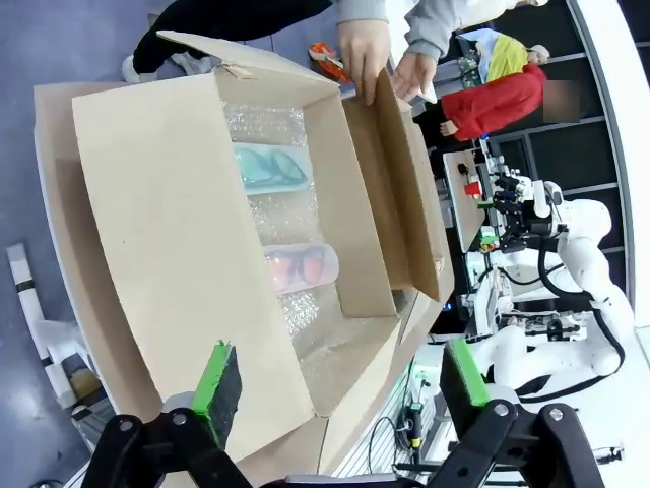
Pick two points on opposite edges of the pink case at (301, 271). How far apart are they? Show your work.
Actual size ≈ 6.6 cm
Edge pixels: (300, 243), (303, 290)
Apparent size = √((303 − 300)² + (290 − 243)²) = 47 px
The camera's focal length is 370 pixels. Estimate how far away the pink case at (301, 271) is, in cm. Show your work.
Depth = focal length × actual size ÷ apparent size = 370 × 6.6 ÷ 47 = 52.0 cm
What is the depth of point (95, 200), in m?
0.23
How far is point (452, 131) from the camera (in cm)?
211.1
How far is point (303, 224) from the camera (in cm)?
53.5
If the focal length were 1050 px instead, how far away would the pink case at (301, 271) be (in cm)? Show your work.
Depth = focal length × actual size ÷ apparent size = 1050 × 6.6 ÷ 47 = 147.4 cm
